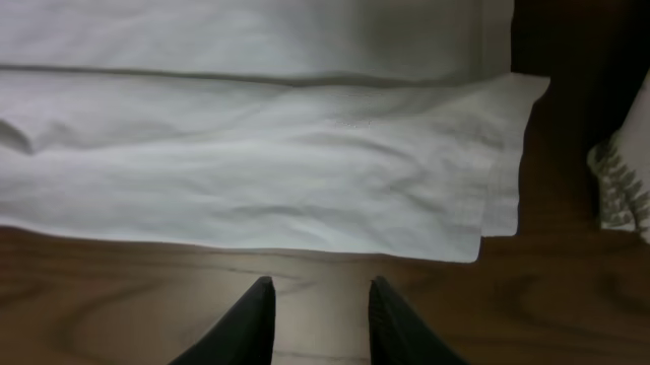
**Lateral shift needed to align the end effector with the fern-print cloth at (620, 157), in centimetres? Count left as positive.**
-17.5

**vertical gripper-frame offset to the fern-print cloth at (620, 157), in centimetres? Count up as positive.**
0.4

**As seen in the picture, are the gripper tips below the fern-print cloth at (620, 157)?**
yes

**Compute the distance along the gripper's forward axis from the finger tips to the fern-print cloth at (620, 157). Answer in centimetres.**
11.1

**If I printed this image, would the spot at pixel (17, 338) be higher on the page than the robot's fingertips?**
no

